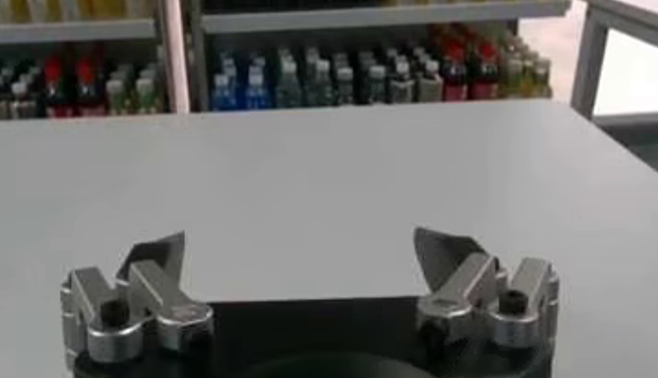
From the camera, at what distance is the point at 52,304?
35.4 centimetres

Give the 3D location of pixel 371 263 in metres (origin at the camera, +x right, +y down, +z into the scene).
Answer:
(0.027, 0.047, 0.389)

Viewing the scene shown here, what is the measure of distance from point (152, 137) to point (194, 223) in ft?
0.549

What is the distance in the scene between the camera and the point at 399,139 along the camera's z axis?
0.559 m

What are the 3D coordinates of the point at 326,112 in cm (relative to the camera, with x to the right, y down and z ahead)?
(-0.3, -7.9, 61.8)

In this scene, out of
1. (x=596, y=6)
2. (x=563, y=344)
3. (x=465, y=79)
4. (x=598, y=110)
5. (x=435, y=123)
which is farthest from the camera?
(x=598, y=110)

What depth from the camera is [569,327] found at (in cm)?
33.7

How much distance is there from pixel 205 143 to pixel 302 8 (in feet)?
3.062

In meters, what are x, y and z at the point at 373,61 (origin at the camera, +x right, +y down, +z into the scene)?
(0.116, -0.334, 1.567)

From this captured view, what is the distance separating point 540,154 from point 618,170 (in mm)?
63

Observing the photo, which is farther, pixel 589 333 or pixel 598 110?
pixel 598 110

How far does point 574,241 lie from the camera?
0.409m

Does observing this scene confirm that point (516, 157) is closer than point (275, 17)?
Yes

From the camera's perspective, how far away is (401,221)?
0.433 meters

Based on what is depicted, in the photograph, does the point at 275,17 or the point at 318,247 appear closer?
the point at 318,247

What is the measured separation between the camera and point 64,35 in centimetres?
133.7

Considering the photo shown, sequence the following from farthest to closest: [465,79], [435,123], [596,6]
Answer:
[465,79], [596,6], [435,123]

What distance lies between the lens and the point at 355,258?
395 mm

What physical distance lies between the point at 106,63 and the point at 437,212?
1299mm

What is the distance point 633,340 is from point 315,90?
1201mm

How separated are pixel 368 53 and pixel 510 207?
1.206 meters

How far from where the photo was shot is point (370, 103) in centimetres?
151.8

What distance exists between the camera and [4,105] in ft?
4.578
